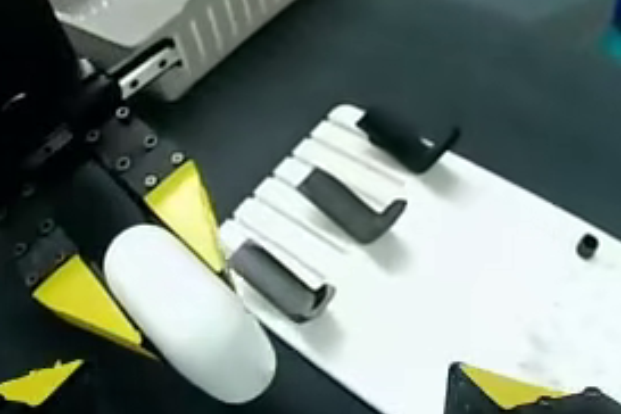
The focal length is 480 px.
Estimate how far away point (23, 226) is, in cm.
14.8
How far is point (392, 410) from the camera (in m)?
0.220
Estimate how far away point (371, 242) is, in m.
0.271
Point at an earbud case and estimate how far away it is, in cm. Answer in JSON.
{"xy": [189, 312], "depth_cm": 11.0}
